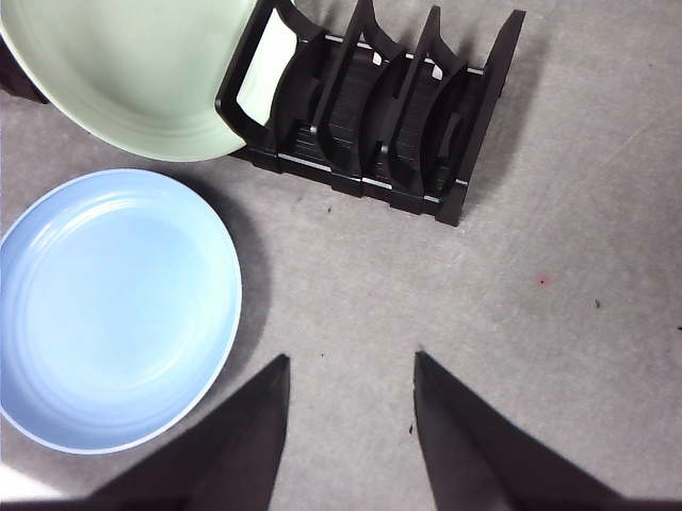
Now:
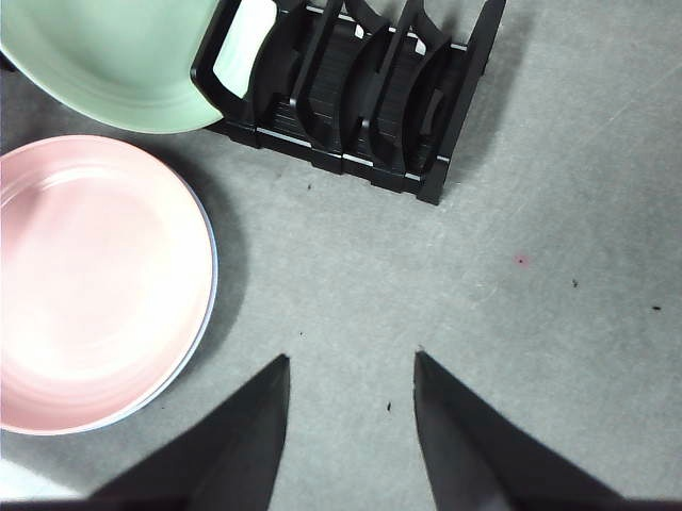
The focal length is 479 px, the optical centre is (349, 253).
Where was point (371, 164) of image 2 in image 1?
[390, 187]
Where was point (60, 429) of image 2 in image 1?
[88, 450]
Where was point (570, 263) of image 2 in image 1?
[592, 283]
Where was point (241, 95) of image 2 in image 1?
[263, 122]
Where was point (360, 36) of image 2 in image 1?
[378, 63]
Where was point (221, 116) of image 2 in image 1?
[243, 143]
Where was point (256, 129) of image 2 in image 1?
[277, 155]
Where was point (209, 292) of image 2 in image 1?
[232, 314]
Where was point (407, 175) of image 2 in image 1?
[426, 197]
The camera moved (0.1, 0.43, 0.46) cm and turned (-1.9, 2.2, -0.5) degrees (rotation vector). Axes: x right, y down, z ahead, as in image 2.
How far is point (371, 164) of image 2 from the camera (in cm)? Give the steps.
Match in image 1: (390, 187)
Lens distortion: small
Corrected for the turn = (390, 187) rotated by (1.9, -2.2, 0.5) degrees = (372, 171)
Disparity in y = 171 - 164 = 7 px, too small to triangulate
Estimated depth: about 33.4 cm
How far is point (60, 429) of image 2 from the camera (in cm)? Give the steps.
Match in image 1: (88, 450)
Lens distortion: small
Corrected for the turn = (88, 450) rotated by (1.9, -2.2, 0.5) degrees = (66, 433)
Disparity in x = 66 - 60 = 6 px, too small to triangulate
Estimated depth: about 30.4 cm
